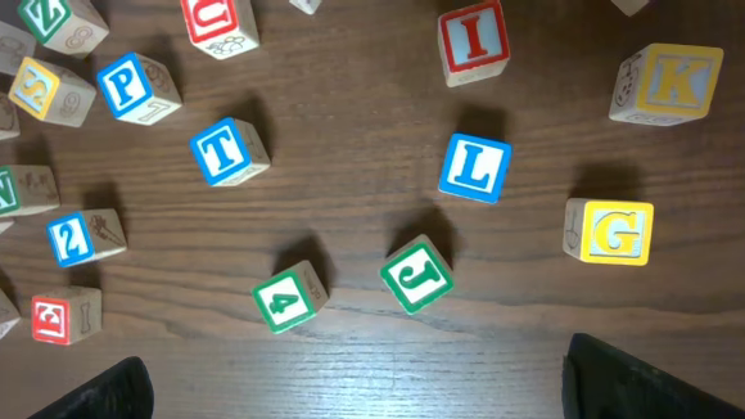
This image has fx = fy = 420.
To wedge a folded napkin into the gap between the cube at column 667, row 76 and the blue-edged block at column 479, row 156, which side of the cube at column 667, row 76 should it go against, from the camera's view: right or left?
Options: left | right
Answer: left
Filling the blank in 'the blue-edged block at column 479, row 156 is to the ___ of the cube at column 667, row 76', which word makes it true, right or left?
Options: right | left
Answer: left
